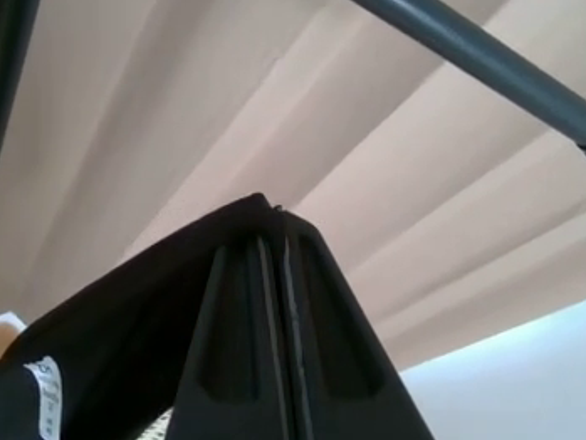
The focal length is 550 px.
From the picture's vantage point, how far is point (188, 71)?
2.029ft

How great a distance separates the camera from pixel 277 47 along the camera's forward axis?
23.23 inches

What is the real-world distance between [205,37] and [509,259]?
584mm

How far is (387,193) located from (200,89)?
11.75 inches

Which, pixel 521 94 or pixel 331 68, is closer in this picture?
pixel 521 94

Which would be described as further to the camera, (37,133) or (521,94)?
(37,133)

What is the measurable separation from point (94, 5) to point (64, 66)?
0.312ft

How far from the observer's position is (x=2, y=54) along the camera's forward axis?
265 millimetres

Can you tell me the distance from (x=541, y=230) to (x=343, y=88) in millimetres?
389

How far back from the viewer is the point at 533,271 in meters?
0.91

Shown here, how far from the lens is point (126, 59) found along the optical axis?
0.60 m

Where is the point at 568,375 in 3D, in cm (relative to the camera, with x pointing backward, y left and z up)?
(-92.6, -44.4, -25.4)

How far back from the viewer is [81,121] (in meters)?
0.68

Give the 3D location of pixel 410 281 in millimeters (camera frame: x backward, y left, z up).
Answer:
(-948, -195, -105)

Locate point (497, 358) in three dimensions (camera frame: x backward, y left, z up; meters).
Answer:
(-1.029, -0.370, -0.254)

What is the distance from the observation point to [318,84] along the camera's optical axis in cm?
63.5

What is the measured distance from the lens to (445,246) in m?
0.86

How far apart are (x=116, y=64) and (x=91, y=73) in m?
0.04

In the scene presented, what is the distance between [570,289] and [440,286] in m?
0.21

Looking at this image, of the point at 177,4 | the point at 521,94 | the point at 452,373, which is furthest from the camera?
the point at 452,373

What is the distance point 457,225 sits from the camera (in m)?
0.82

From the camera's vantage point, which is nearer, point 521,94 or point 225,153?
point 521,94

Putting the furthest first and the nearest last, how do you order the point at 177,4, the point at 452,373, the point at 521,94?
the point at 452,373, the point at 177,4, the point at 521,94
